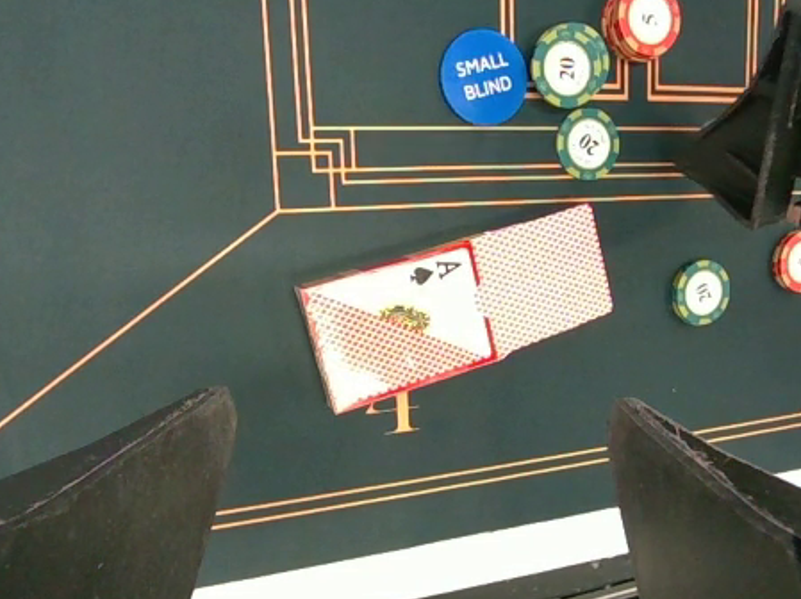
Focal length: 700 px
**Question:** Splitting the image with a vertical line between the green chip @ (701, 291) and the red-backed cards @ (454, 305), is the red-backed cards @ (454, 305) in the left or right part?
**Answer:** left

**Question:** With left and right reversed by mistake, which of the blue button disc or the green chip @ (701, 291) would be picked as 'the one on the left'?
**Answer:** the green chip

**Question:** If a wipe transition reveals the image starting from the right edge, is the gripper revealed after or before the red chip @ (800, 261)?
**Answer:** after

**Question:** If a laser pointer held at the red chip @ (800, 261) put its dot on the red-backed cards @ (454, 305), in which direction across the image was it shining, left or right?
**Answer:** left

